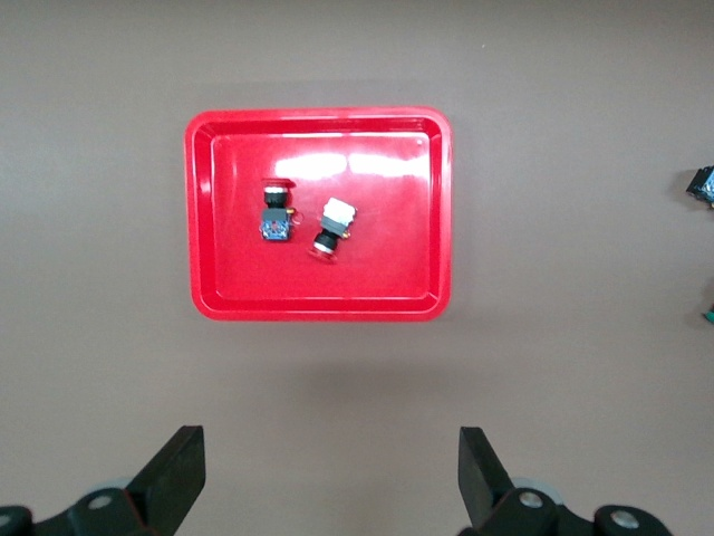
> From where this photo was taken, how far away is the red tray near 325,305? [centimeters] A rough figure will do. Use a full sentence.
Seen from the camera, the red tray near 325,305 lies at a depth of 57 cm.
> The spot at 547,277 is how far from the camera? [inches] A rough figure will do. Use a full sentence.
The z-distance from the camera to the spot at 547,277 is 22 in.
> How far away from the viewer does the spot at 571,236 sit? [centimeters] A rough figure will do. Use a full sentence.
The distance between the lens and the spot at 571,236 is 56 cm.
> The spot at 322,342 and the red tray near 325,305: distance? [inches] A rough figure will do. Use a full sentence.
As the crow flies, the spot at 322,342 to the red tray near 325,305 is 2 in.
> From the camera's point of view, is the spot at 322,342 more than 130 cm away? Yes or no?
no
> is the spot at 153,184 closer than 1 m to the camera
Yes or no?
yes
